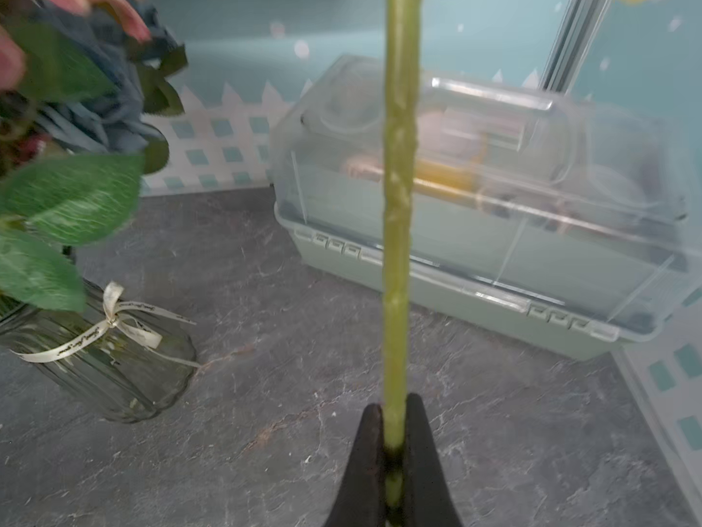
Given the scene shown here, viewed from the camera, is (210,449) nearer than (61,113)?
No

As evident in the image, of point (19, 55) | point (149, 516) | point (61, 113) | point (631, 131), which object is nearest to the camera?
point (19, 55)

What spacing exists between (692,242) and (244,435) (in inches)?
18.08

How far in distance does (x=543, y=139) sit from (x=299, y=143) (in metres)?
0.247

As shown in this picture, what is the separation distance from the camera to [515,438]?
0.355 meters

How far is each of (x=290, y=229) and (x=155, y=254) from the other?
0.266 meters

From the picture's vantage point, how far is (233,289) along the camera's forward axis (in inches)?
19.17

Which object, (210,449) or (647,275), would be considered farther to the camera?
(210,449)

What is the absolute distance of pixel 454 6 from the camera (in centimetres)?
42.7

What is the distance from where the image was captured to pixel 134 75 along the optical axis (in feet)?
0.655

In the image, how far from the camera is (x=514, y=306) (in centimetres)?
32.0

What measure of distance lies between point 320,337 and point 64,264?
0.966 ft

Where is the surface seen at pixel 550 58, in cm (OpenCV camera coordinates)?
(32.6, -31.3, 48.3)

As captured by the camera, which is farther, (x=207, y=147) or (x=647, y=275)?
(x=207, y=147)

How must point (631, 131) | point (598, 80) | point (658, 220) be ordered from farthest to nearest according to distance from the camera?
point (598, 80) > point (631, 131) > point (658, 220)

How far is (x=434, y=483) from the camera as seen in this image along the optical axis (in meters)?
0.063

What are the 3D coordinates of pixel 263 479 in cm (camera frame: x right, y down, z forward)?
(-8.7, 20.5, 36.0)

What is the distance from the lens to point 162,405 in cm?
38.8

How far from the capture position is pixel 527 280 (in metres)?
0.317

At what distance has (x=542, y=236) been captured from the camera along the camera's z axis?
276 mm

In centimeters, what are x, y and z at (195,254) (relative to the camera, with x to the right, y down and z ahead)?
(-23.3, -1.4, 52.6)

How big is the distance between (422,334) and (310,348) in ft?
0.478

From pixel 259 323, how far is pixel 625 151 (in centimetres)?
46.0
